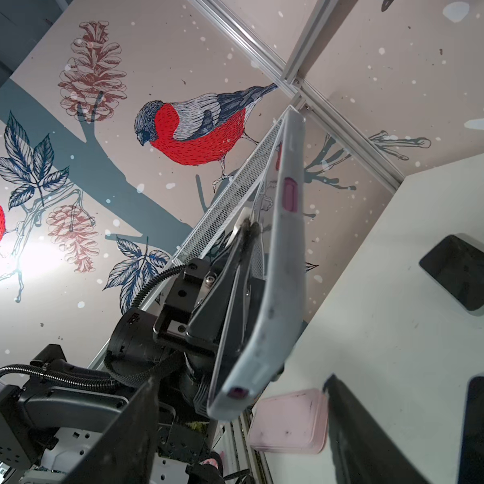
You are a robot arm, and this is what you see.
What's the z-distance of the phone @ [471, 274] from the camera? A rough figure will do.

39 centimetres

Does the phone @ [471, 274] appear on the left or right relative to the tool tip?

right

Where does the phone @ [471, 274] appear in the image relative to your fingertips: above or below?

above

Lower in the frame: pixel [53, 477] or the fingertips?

pixel [53, 477]

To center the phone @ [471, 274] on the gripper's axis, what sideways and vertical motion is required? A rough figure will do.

right by 33 centimetres, down by 13 centimetres

